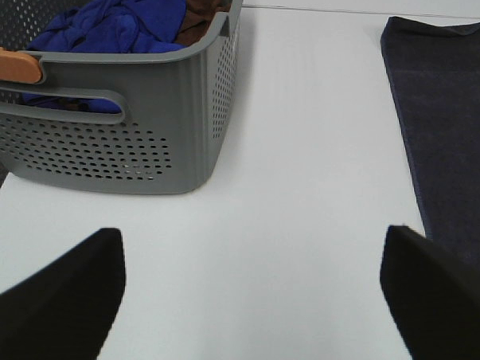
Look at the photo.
Sideways, where's the basket at (160,130) compared to the fingertips? In mm, please. Answer: left by 78 mm
how far forward must the claw go to be level with the basket at (160,130)
In mm, please. Answer: 226 mm
